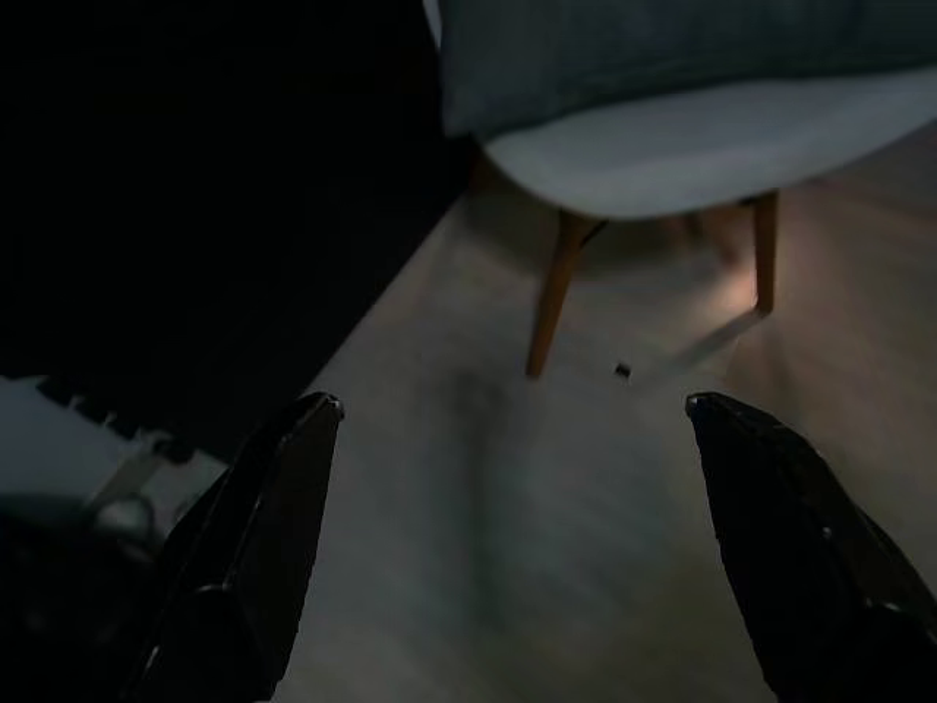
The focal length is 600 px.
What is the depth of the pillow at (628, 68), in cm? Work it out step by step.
True size ≈ 36.3 cm
Endpoints: (442, 68), (899, 68)
Size in the image = 899 − 442 = 457 px
Depth = focal length × true size / size in the image = 600 × 36.3 / 457 = 47.7 cm
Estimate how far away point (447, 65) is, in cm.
45.1
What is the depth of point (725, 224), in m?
0.943
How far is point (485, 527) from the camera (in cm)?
82.5
